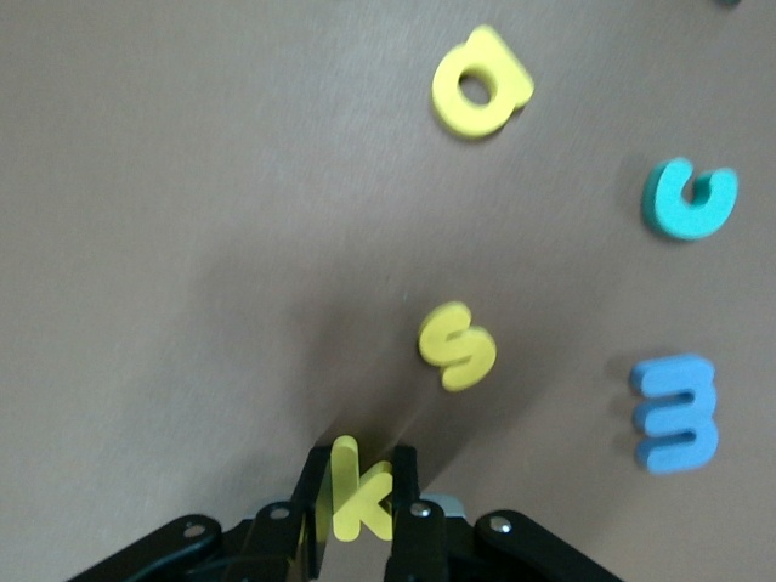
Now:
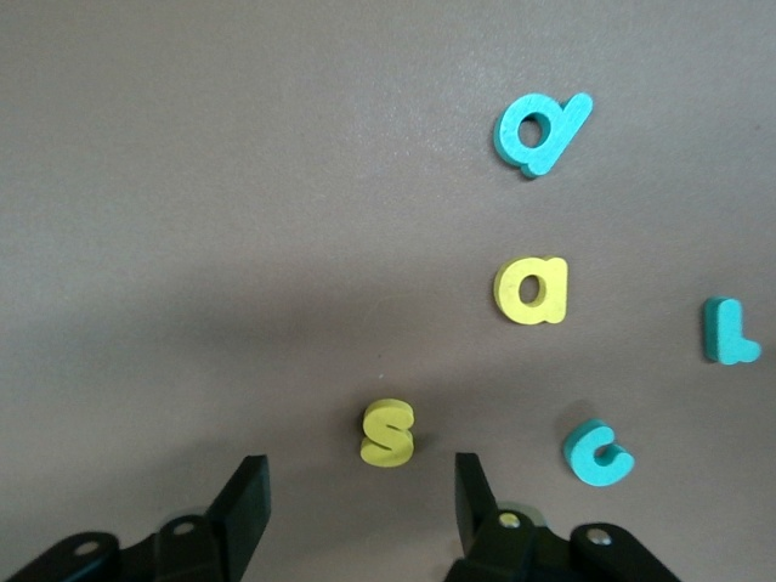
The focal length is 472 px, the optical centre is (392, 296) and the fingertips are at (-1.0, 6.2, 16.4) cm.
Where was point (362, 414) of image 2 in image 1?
[417, 345]
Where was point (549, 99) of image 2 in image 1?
out of view
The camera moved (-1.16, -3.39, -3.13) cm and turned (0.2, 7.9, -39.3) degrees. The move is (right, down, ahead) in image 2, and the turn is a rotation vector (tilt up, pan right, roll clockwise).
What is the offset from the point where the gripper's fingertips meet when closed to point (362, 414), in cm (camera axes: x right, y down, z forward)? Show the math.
Match in image 1: (417, 345)
Lens distortion: small
With the camera's turn undone = (417, 345) rotated by (-0.2, -7.9, 39.3) degrees = (319, 330)
Disparity in y = 330 - 414 = -84 px
Pixels from centre = 330 - 296 = 34 px
Depth = (focal length * move down - pixels from centre * move ahead) / disparity = (472 * (-3.39) - 34 * (-3.13)) / (-84) = (-1600.08 - (-106.42)) / (-84) = -1493.66 / (-84) = 17.8 cm
Right of the camera = (x - centre x) * depth / focal length = (362 - 392) * 17.8 / 472 = -1.1 cm
Down from the camera = (y - centre y) * depth / focal length = (414 - 296) * 17.8 / 472 = 4.5 cm
Offset = (right, down, depth) - fingertips = (-1.1, 4.5, 17.8) - (-1.0, 6.2, 16.4) = (-0.1, -1.7, 1.4) cm
Between the fingers? maybe
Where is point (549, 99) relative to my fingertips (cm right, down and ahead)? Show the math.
Match in image 1: out of view, so can't triangulate
Depth by eye ≈ 15.8 cm
Right of the camera = (x - centre x) * depth / focal length = (549 - 392) * 15.8 / 472 = 5.3 cm
Down from the camera = (y - centre y) * depth / focal length = (99 - 296) * 15.8 / 472 = -6.6 cm
Offset = (right, down, depth) - fingertips = (5.3, -6.6, 15.8) - (-1.0, 6.2, 16.4) = (6.3, -12.8, -0.6) cm
Between the fingers? no
